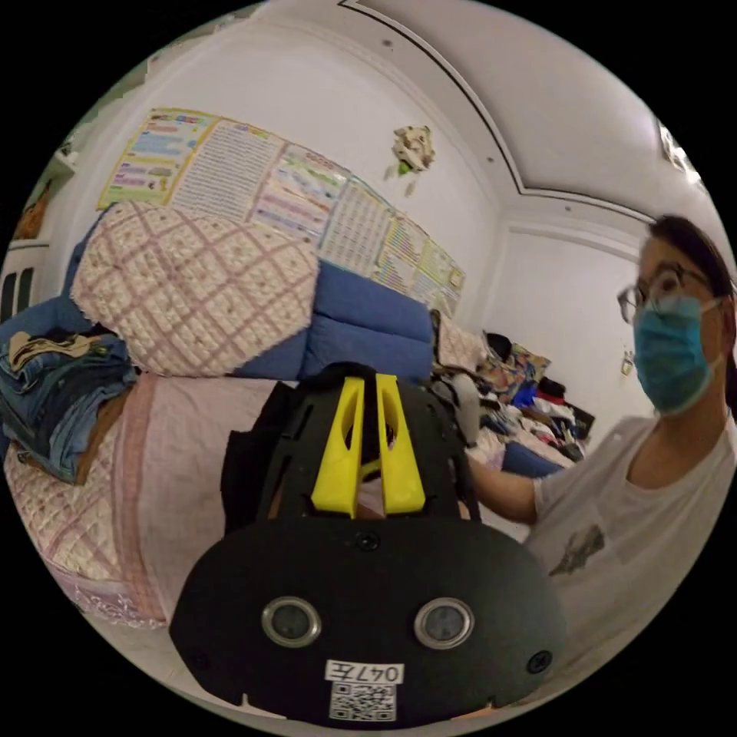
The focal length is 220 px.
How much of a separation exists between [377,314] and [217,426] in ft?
4.883

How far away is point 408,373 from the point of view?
6.990ft

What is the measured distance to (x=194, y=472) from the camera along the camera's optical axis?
508 millimetres

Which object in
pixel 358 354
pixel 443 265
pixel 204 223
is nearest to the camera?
pixel 204 223

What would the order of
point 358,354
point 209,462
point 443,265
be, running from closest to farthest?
point 209,462
point 358,354
point 443,265

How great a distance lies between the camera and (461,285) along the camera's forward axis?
12.308 ft

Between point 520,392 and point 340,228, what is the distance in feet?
12.234

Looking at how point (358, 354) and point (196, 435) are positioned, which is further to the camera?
point (358, 354)

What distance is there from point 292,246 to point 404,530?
5.197 feet

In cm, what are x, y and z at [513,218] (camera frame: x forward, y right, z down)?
(363.8, 333.4, -371.6)

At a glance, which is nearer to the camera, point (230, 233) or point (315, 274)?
point (230, 233)

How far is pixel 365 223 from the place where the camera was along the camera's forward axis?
2.072m

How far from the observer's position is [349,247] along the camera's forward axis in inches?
82.31

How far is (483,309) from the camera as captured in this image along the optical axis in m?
4.377

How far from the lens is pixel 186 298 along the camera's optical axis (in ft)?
2.692

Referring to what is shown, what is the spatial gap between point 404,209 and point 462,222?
60.28 inches

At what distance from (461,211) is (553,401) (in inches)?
150.58

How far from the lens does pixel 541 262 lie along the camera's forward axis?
3.434 metres

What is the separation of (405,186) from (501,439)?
319.1cm

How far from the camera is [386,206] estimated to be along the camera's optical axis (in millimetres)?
2119

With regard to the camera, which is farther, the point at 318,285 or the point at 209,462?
the point at 318,285

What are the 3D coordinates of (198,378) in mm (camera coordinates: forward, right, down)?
(957, -948, 15)

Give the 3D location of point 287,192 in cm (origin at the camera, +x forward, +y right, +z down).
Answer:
(143.3, -75.7, -164.1)
